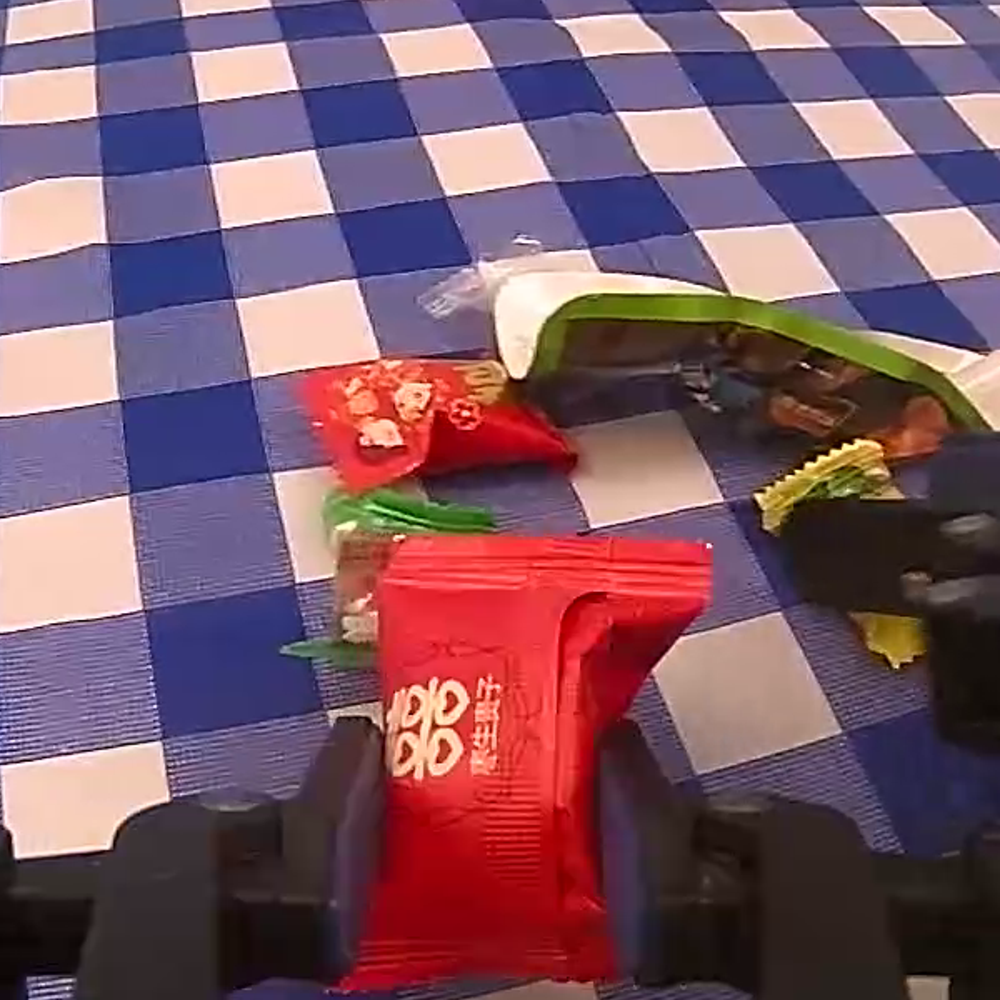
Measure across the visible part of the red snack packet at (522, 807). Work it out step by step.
True span ~ 5.5 cm
Edge pixels: (507, 979), (547, 538)
Span in pixels = sqrt((547 - 507)**2 + (979 - 538)**2) = 443 px
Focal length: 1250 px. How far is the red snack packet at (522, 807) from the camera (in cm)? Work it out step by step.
Distance = focal length * true span / span in pixels = 1250 * 5.5 / 443 = 15.5 cm
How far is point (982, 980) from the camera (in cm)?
8.4
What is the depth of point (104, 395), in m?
0.249
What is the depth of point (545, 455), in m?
0.235
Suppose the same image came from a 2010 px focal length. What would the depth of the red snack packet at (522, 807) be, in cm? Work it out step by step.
Distance = focal length * true span / span in pixels = 2010 * 5.5 / 443 = 25.0 cm
